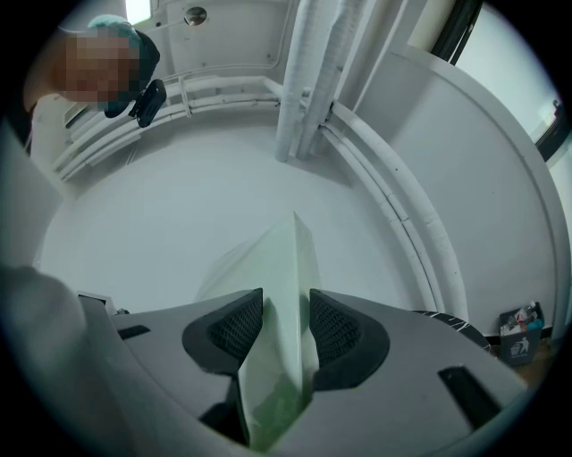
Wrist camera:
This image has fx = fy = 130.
**farther from camera: pixel (408, 278) or pixel (298, 151)?**
pixel (298, 151)

**What depth would a depth sensor at the camera report for pixel (293, 103)?**
roughly 65.4 cm

**For this image, determine the depth of pixel (290, 170).**
roughly 104.2 cm

**Quick one: pixel (279, 181) or pixel (179, 256), which is farther out from the camera?**
pixel (279, 181)

